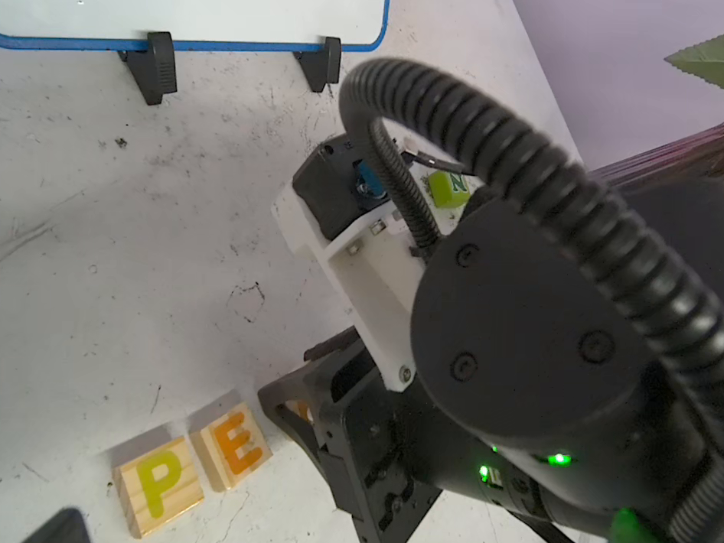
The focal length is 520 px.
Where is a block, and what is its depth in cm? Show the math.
Location: (156, 481)
Opposite edges: (143, 455), (174, 518)
Apparent size = √((174 - 143)² + (518 - 455)²) = 70 px
True size ≈ 2.9 cm
Distance from the camera = focal length · true size / apparent size = 520 · 2.9 / 70 = 21.5 cm
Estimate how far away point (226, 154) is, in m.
0.332
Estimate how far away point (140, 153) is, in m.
0.294
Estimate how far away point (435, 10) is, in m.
0.591
